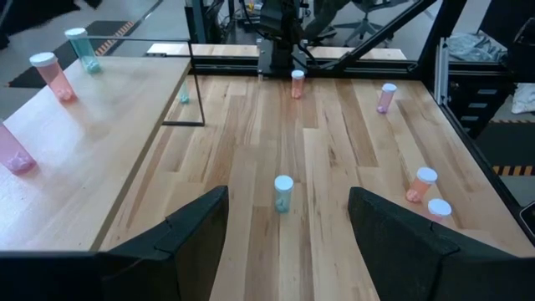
1. If the robot grabbed the cap at pixel x=439, y=207 when it meant to grab the pink bottle at pixel x=43, y=59, did it err to the right or left?
right
2. To approach the cap at pixel x=439, y=207 from its side facing toward the gripper, should you come in from the left or right, in the camera's view?
left
3. Swiping the pink bottle at pixel x=43, y=59 toward the gripper: right or left, from the camera's view?
right
